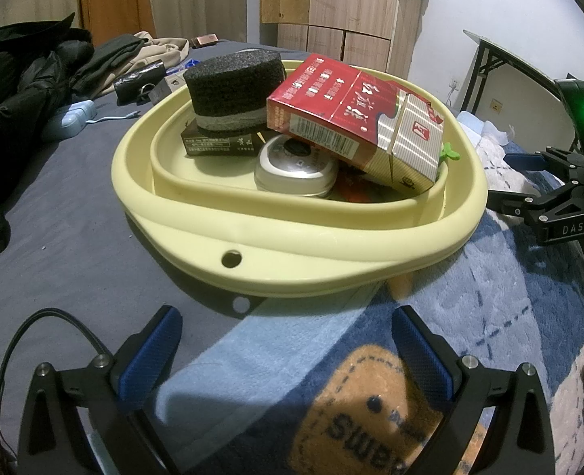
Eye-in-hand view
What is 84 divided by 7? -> 84 divided by 7 is 12.
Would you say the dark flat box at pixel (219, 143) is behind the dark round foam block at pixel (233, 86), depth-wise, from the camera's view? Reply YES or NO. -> YES
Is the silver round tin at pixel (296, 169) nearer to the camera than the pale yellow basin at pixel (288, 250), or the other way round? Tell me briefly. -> That's the pale yellow basin.
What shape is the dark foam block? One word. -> Round
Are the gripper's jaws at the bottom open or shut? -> Open, spread apart
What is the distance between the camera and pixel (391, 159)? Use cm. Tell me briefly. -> It's about 10.7 cm away.
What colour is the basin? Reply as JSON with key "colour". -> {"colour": "pale yellow"}
